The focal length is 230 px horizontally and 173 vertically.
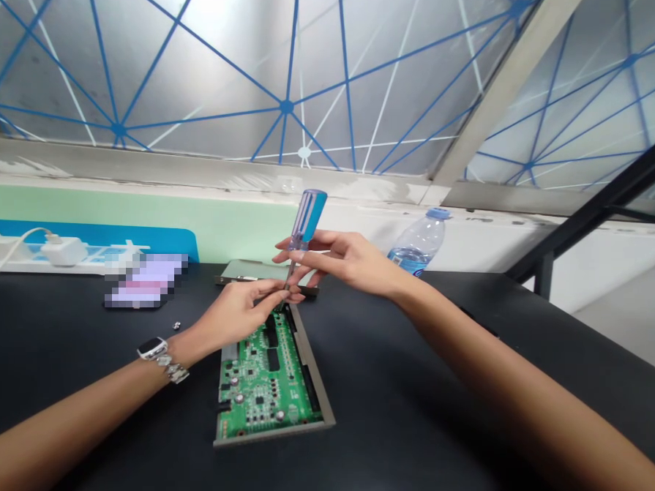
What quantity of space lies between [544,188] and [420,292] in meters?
0.671

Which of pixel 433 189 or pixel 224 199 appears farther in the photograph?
pixel 433 189

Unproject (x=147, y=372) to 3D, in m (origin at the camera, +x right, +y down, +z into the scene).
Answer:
(-0.150, 0.140, 0.166)

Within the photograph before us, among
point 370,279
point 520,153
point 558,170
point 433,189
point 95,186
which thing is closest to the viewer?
point 370,279

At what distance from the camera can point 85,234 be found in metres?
0.350

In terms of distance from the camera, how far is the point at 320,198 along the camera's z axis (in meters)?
0.200

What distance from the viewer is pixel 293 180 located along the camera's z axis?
399mm

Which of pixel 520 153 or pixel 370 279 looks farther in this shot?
pixel 520 153

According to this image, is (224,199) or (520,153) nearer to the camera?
(224,199)

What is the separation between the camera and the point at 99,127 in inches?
12.41

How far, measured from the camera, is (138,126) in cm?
32.5

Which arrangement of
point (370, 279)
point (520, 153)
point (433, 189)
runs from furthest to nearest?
point (520, 153), point (433, 189), point (370, 279)

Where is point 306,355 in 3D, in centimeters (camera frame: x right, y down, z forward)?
(-2.4, 16.5, 25.6)

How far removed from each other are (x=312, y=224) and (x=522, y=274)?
0.633m

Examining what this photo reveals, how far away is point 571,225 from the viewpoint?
1.817 ft

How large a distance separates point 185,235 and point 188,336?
0.894 ft

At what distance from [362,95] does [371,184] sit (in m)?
0.185

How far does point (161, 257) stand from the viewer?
1.237ft

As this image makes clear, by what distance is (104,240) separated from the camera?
36.1 centimetres

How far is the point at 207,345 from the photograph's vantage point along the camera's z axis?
0.205 metres

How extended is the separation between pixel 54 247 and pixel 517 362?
1.884ft

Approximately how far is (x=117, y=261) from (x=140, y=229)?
0.083 m

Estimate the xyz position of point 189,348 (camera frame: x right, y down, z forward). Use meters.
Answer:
(-0.130, 0.129, 0.196)
